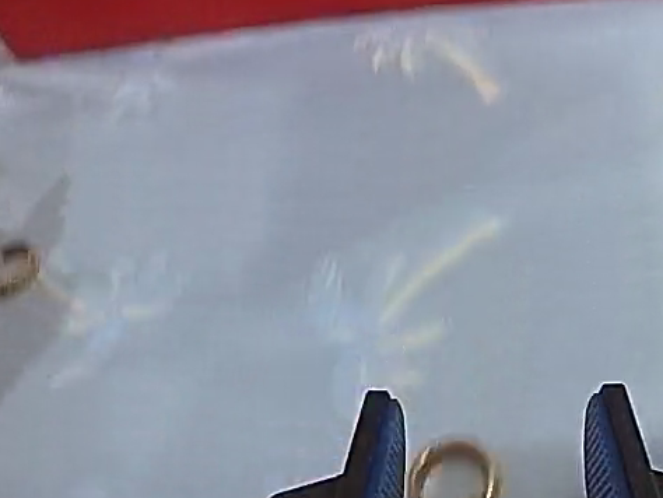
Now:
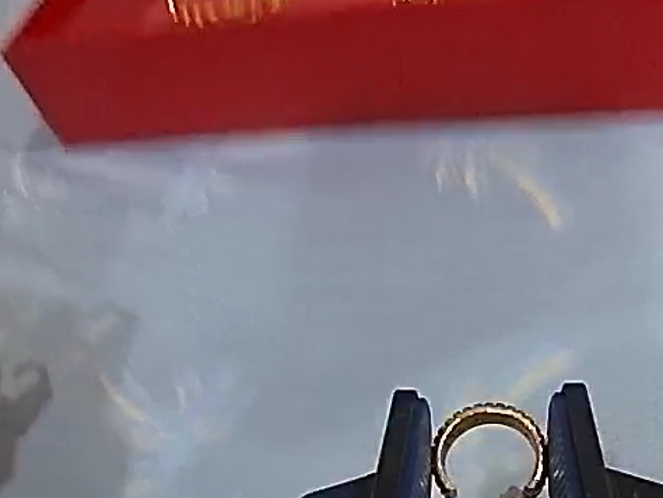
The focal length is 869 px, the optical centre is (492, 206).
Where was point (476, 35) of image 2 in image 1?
out of view
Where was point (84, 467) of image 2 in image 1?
[22, 357]
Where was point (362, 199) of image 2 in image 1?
[302, 86]
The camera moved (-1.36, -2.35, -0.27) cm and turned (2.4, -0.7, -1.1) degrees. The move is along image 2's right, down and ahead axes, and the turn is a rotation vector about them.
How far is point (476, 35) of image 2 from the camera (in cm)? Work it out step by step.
In image 1: out of view, so can't triangulate
Depth by eye ≈ 23.4 cm
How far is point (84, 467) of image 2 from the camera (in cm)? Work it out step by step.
In image 1: (22, 357)
Lens distortion: too large to triangulate
Depth by eye ≈ 20.3 cm
